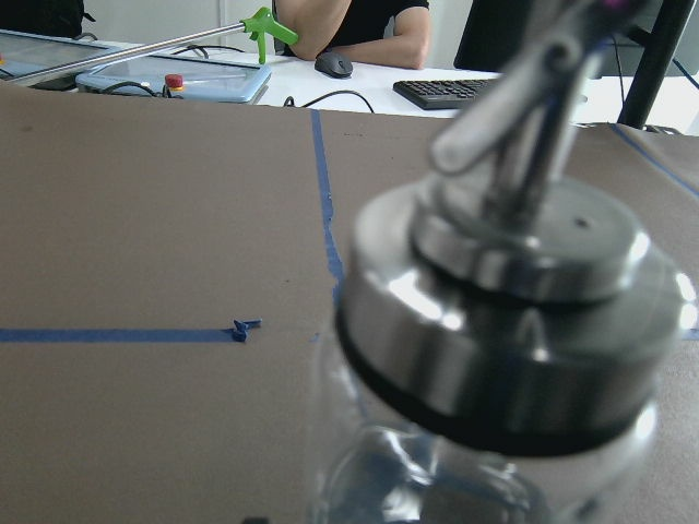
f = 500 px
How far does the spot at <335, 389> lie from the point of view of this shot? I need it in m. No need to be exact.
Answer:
0.26 m.
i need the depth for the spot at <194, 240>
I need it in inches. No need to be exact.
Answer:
14 in.
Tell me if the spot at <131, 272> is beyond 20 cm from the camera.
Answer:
Yep.
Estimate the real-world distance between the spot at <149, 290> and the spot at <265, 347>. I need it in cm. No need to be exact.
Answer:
9 cm.
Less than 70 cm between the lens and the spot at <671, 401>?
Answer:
Yep.
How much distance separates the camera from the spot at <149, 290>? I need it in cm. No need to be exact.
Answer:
31 cm.
